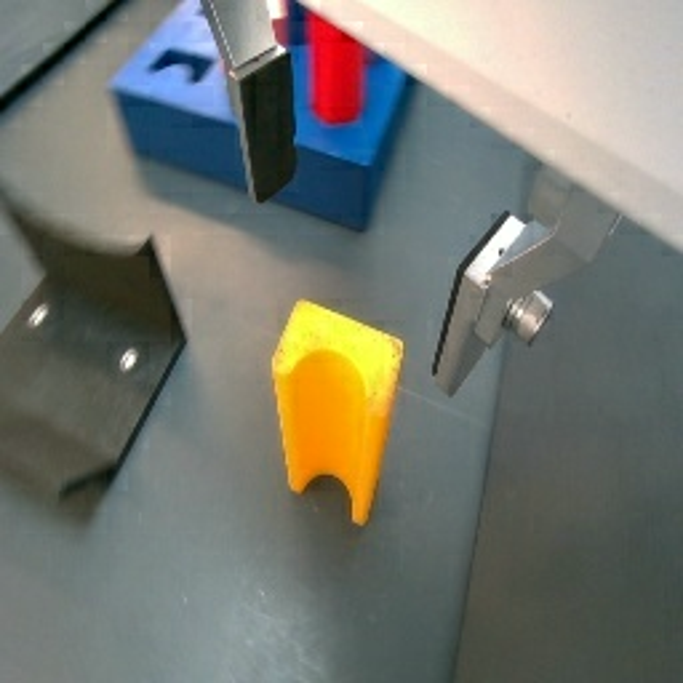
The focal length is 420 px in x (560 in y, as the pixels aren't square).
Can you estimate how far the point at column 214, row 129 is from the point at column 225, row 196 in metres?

Estimated: 0.043 metres.

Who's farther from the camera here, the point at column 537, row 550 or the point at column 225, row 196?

The point at column 225, row 196 is further away.

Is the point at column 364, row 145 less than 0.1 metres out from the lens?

No

